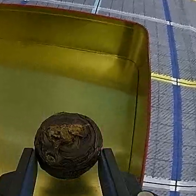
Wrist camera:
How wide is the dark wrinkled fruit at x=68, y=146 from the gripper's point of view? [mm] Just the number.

35

